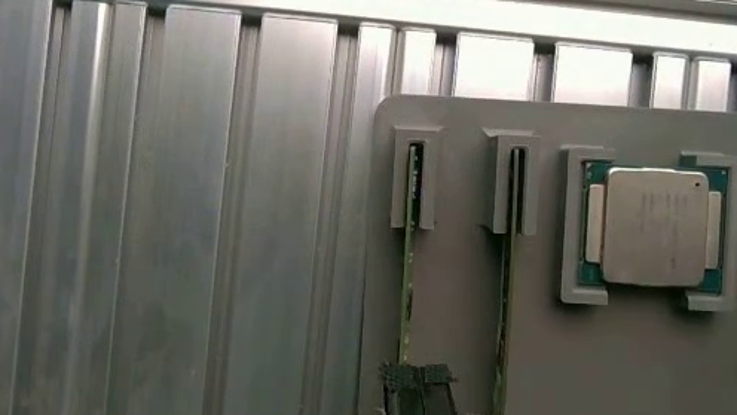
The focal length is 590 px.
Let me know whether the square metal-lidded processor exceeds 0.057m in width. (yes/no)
No
